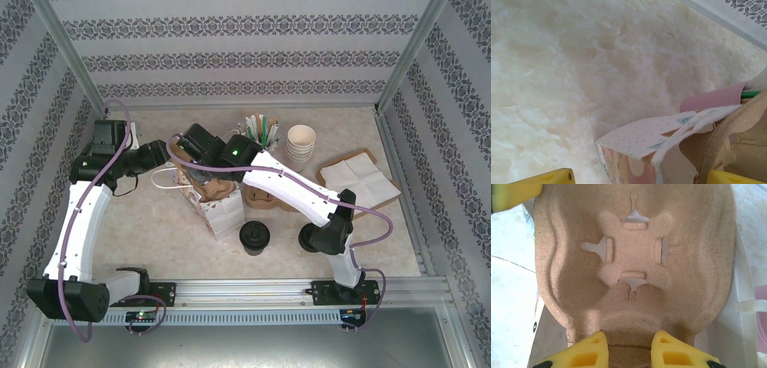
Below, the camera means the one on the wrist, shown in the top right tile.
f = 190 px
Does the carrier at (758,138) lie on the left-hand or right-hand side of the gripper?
Going by the photo, right.
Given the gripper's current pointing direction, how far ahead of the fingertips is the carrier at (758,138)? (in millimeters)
57 millimeters from the fingertips.
